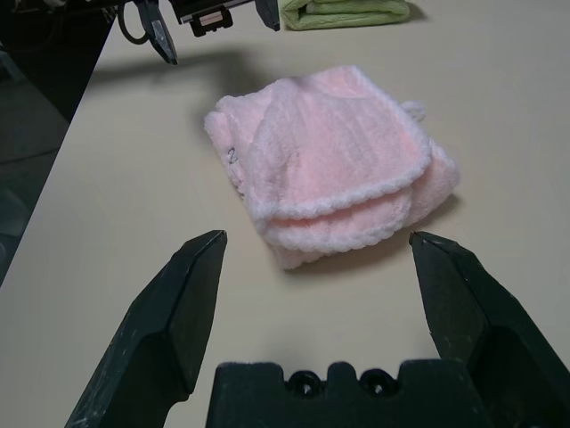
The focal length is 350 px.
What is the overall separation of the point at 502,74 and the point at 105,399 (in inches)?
16.69

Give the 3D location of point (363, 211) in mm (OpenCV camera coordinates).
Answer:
(48, -2, 199)

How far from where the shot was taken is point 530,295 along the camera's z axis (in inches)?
7.19

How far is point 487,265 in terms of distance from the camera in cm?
19.6

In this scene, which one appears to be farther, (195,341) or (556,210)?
(556,210)

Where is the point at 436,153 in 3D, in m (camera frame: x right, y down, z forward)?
(0.100, -0.039, 0.221)

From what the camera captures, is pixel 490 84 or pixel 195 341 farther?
pixel 490 84

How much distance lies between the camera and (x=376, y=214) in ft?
0.660

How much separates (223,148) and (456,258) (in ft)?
0.635

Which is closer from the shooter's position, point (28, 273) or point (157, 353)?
point (157, 353)

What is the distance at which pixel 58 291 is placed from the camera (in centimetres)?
19.2

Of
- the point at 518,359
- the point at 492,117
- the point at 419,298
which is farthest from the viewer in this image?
the point at 492,117

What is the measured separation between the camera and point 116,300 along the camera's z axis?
18.7 centimetres

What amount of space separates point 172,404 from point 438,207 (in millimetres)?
199

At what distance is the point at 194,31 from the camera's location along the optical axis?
29.9cm

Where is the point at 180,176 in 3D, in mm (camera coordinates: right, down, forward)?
(-72, -29, 256)

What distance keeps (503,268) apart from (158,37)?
26.6cm

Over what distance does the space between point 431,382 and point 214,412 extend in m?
0.038

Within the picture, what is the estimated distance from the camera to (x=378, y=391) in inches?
2.45

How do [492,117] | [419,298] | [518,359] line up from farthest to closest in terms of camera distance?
[492,117], [419,298], [518,359]

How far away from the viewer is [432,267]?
0.107 m

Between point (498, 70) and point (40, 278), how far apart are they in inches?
17.10

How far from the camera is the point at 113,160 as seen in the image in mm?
271
